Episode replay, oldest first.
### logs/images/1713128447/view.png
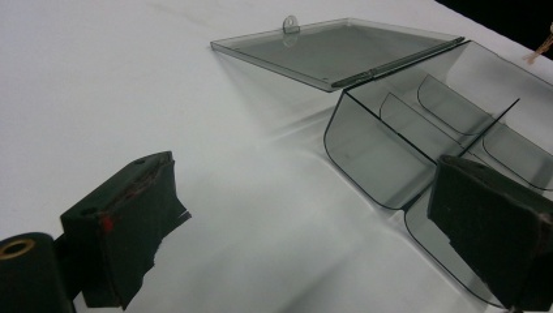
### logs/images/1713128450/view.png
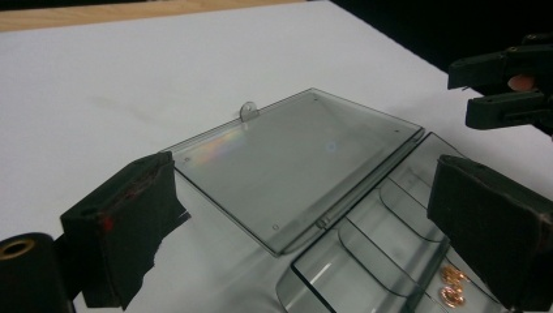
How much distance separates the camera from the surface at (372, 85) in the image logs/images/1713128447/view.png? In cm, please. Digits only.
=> 16.5
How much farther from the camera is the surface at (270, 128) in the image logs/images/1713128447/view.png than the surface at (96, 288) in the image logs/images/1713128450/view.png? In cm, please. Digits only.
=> 12.0
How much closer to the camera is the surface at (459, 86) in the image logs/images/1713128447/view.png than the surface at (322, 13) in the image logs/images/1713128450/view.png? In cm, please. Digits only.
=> 22.5
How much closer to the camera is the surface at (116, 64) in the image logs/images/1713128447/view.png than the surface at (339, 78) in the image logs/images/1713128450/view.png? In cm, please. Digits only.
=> 16.2
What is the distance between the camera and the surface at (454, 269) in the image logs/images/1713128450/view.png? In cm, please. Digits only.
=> 20.4
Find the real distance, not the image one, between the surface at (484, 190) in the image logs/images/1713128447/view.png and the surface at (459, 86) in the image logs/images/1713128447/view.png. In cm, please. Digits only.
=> 23.5
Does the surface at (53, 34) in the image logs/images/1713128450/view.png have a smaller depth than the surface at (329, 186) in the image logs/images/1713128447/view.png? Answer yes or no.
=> No
